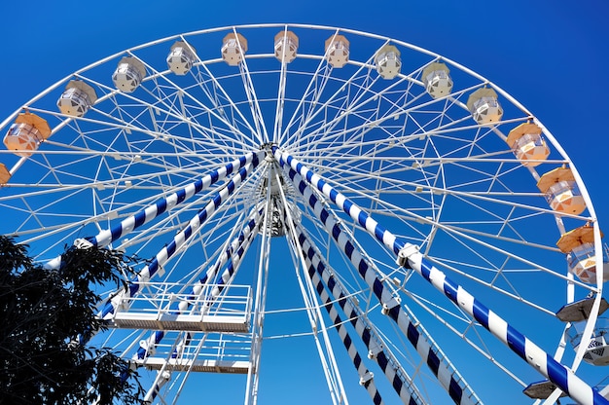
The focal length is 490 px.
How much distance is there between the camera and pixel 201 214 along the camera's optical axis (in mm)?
11312

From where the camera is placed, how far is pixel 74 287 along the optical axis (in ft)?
19.0

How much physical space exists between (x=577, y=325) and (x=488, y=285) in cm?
197

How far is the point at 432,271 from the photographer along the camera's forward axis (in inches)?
295

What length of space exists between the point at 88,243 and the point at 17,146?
643 cm

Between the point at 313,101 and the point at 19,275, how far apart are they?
35.9 feet

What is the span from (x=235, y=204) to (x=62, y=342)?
8.58 m

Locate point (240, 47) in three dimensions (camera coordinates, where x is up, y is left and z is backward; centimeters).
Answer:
(493, 202, -1548)

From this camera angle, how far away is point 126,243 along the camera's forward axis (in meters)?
10.7

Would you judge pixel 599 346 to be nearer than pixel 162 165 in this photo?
Yes

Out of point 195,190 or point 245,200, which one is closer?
point 195,190

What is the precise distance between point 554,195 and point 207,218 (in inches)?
328

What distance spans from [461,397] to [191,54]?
476 inches

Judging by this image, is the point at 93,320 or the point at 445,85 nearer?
the point at 93,320

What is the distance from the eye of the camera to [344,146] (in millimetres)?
12914

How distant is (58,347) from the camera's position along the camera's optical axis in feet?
17.2

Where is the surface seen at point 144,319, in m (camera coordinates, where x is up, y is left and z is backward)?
(-2.17, 2.96, -9.02)

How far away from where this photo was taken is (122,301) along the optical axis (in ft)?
29.5

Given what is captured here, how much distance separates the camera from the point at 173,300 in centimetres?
910

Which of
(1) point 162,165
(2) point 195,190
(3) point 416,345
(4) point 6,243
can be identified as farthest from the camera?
(1) point 162,165

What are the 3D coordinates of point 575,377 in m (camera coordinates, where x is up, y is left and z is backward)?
(-2.05, -3.18, -5.71)

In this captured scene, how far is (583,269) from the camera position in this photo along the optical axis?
35.7ft

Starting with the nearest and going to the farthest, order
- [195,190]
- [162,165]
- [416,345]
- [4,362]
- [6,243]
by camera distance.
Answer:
[4,362], [6,243], [416,345], [195,190], [162,165]
